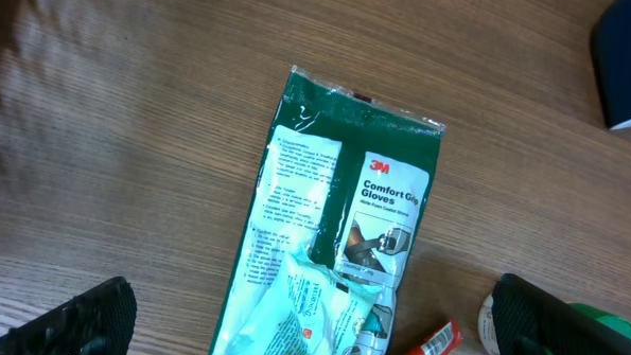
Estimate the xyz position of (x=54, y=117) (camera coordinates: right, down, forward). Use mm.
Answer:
(-181, -42, 236)

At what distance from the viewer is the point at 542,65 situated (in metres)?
0.320

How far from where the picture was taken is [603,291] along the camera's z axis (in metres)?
0.316

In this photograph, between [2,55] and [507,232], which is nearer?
[2,55]

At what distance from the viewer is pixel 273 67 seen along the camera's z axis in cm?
26.9

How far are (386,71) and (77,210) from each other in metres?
0.255

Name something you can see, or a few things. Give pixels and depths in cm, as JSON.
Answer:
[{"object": "green glove packet", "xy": [335, 247], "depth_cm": 25.5}]

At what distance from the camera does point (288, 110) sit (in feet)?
0.843

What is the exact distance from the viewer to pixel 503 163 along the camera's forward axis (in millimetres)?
304

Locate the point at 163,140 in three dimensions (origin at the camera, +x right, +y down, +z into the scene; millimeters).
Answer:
(-110, -27, 250)

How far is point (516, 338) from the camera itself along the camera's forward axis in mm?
82

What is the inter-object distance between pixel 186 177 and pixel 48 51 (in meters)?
0.129

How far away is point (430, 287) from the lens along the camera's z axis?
28.3 cm

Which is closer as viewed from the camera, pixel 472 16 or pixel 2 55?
pixel 2 55

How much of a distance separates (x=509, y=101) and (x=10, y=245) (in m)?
0.404

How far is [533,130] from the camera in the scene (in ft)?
1.026

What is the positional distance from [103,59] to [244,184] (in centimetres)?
13.5

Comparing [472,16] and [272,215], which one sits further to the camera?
[472,16]
